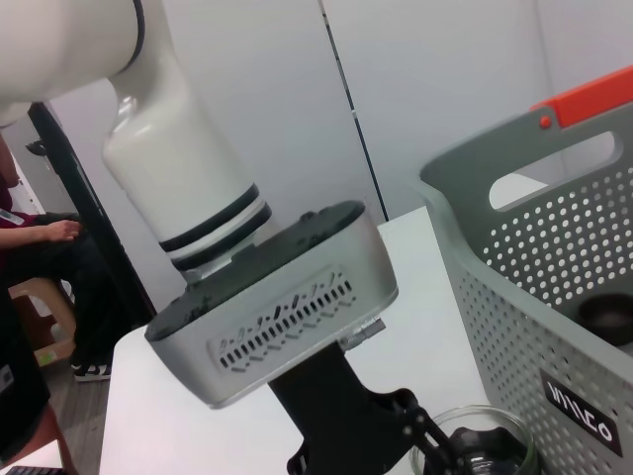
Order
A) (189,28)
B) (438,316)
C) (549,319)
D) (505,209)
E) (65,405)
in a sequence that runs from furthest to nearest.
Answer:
1. (65,405)
2. (189,28)
3. (438,316)
4. (505,209)
5. (549,319)

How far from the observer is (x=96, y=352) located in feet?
7.48

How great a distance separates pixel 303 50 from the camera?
845 millimetres

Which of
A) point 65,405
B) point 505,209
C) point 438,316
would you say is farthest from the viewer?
point 65,405

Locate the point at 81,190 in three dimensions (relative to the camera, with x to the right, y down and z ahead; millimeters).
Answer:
(-473, -99, 1186)

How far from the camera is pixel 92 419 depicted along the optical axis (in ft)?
6.65

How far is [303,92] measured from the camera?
86.7cm

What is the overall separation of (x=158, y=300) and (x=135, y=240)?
0.336 feet

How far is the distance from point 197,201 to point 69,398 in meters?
2.19

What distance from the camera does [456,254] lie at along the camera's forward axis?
0.35 m

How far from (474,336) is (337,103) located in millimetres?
548

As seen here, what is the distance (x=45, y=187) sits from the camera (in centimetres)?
333.8

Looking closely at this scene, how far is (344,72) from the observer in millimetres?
870

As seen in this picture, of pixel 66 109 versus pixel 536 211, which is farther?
pixel 66 109

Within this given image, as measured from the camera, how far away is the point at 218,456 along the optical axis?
19.90 inches

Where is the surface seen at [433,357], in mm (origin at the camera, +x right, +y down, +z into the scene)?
(97, 103, 526)

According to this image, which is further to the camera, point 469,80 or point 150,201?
point 469,80

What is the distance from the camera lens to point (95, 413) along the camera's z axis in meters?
2.06

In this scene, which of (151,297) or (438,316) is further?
(151,297)

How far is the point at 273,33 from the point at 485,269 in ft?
1.97

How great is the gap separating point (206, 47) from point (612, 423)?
2.326 feet

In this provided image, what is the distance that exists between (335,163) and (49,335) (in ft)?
6.90

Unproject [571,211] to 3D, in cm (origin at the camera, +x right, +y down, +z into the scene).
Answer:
(19.4, -2.3, 47.1)
